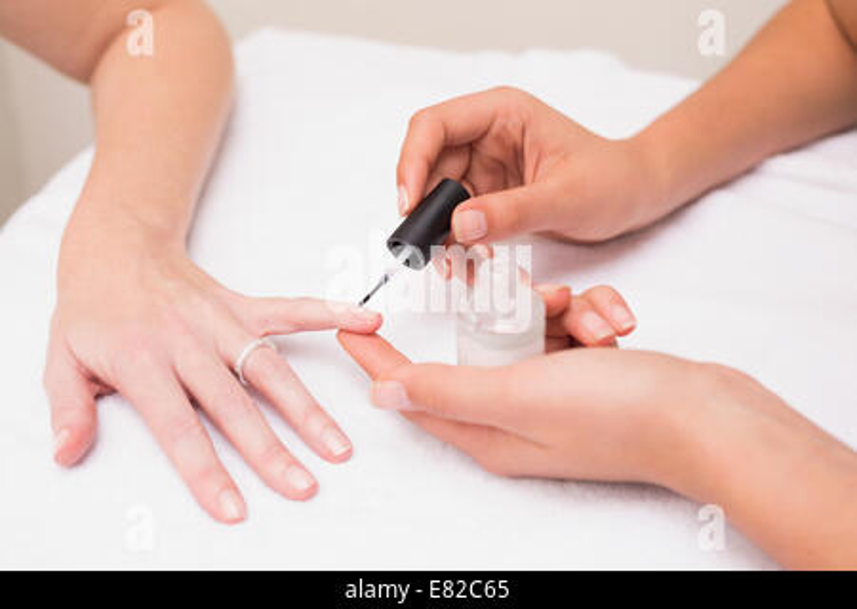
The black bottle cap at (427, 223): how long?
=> 43 mm.
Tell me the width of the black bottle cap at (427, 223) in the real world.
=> 19 mm.
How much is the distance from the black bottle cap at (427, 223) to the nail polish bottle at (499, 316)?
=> 66 mm.
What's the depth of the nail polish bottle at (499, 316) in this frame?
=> 528 mm.
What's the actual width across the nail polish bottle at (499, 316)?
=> 35 mm.
